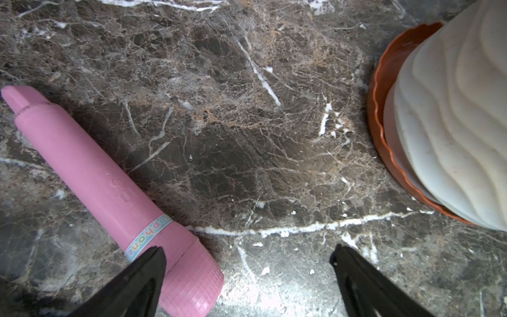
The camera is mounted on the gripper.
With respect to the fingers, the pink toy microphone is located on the left.
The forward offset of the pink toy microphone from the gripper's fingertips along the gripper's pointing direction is 3 centimeters.
